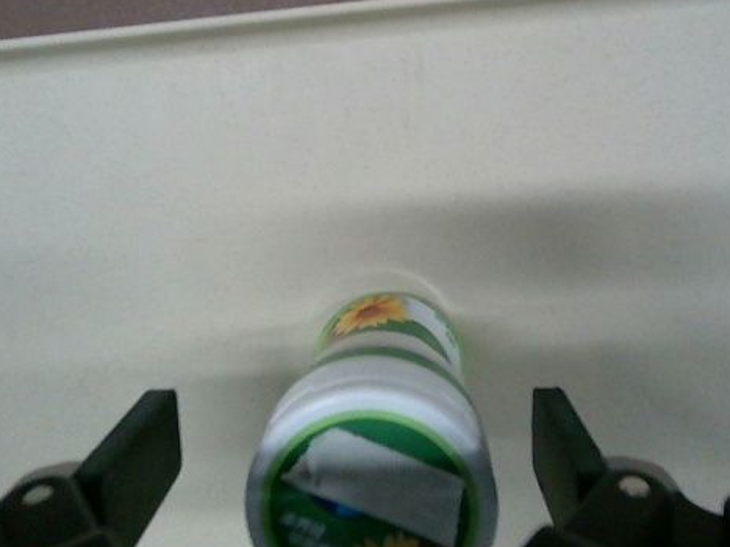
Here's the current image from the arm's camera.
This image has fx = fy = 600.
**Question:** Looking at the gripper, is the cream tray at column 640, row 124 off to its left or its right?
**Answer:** right

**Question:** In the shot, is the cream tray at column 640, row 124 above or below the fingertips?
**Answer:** above

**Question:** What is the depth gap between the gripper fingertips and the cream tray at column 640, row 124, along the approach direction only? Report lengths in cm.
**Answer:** 5.4 centimeters

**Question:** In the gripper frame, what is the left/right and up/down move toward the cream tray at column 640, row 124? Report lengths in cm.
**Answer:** 9.0 centimeters right / 6.8 centimeters up

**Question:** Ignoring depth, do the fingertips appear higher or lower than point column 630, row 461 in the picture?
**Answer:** higher

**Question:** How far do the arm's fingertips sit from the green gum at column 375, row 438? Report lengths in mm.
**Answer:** 31 millimeters

